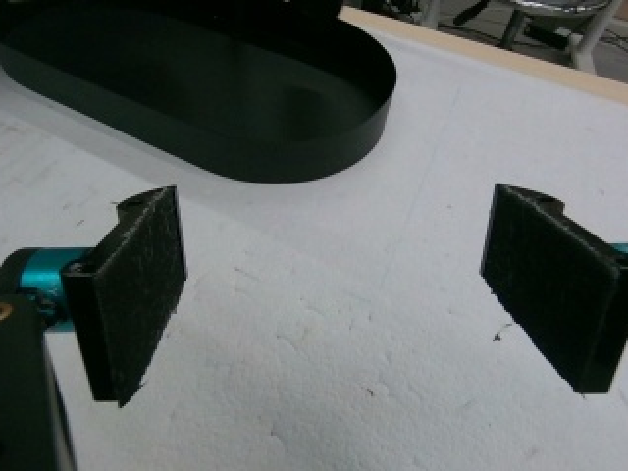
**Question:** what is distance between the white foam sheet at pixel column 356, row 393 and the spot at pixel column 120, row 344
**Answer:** 11.2 cm

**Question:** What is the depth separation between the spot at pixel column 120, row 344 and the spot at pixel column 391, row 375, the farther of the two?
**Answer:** 9.6 cm

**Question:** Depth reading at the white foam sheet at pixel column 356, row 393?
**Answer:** 16.8 cm

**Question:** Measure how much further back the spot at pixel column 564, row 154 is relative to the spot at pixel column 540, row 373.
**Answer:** 9.6 cm

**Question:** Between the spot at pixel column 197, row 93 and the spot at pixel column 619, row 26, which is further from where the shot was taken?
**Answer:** The spot at pixel column 619, row 26

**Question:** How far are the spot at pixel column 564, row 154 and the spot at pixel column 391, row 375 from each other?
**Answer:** 19.7 cm

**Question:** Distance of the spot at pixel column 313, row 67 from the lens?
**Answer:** 31.4 cm

